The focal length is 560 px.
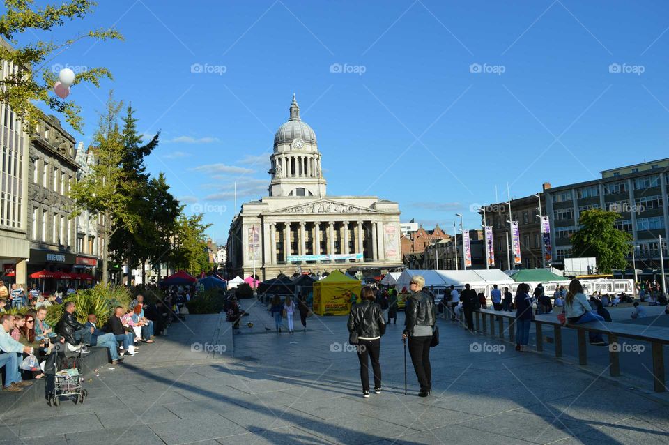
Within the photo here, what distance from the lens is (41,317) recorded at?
1179 centimetres

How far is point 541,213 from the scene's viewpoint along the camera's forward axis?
7825cm

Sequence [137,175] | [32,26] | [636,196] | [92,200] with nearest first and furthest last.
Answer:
[32,26] < [92,200] < [137,175] < [636,196]

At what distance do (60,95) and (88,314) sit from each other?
20.4ft

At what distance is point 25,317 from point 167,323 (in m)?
9.91

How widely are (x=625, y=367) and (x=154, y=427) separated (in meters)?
8.71

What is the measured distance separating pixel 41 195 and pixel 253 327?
66.9ft

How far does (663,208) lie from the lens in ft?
206

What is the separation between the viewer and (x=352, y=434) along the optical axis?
646 centimetres

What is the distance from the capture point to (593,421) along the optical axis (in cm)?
665

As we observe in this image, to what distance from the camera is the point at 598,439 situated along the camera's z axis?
5961 millimetres

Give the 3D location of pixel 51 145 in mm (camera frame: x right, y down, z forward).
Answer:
(-18973, -5158, 37219)

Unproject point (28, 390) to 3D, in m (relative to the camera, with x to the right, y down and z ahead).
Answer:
(-4.79, 2.62, 8.69)

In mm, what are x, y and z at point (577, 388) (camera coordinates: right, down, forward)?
(3787, 2580, 8664)

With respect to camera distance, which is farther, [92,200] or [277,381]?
[92,200]

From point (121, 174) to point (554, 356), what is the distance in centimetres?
2456

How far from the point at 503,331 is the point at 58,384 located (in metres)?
12.9

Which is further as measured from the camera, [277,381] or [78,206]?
[78,206]

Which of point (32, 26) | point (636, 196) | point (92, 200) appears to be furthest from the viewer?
point (636, 196)

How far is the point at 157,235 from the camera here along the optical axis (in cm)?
3694

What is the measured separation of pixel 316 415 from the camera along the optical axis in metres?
7.45

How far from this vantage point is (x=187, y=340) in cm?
1864

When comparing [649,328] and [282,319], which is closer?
[649,328]
